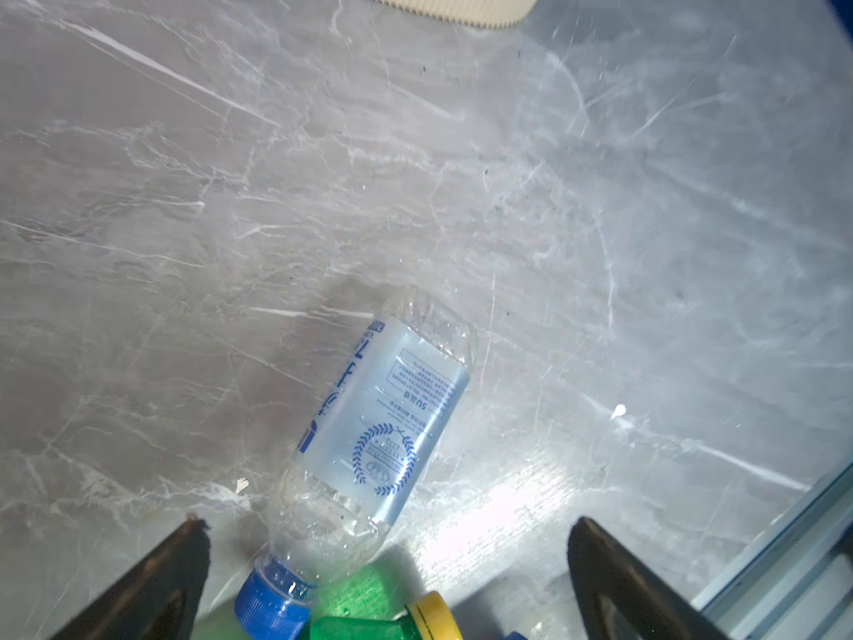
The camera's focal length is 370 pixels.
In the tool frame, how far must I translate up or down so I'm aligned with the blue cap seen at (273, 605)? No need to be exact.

Shift 0.08 metres down.

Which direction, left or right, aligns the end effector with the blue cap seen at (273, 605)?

Going by the photo, left.

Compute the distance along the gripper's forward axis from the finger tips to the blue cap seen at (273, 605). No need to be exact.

Estimated 0.03 metres.

